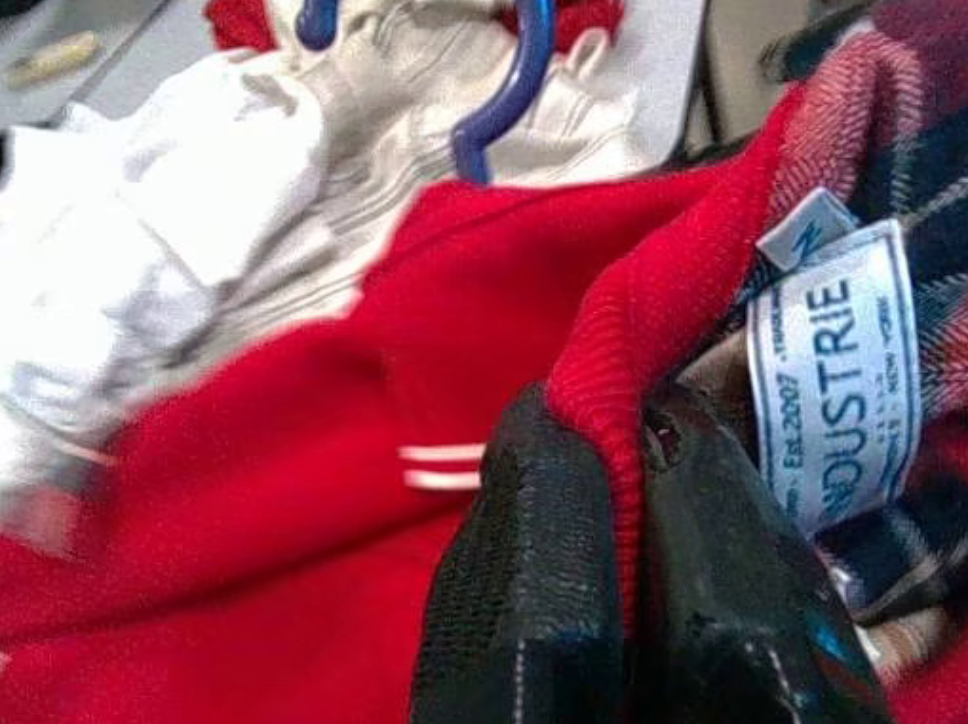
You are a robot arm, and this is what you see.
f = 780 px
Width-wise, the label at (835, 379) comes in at 2 cm.
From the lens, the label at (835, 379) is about 9 cm away.
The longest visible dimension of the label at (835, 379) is 3 cm.
